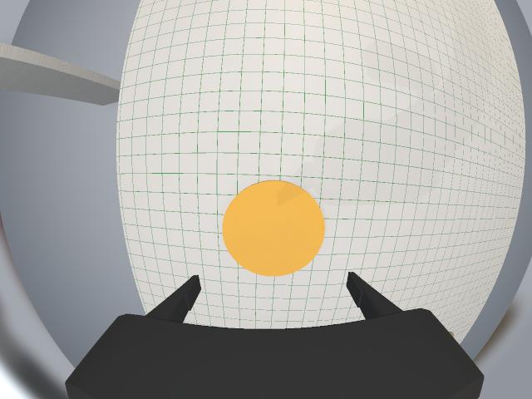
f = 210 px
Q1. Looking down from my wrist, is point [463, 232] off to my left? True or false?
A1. false

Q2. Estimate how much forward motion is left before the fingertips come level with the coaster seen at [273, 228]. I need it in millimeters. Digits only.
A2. 88

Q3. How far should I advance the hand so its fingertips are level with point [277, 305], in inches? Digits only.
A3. 3.7

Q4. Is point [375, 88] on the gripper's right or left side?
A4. right

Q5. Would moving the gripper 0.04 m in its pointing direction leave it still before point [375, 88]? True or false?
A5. true

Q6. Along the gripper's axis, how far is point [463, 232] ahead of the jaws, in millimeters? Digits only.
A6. 92

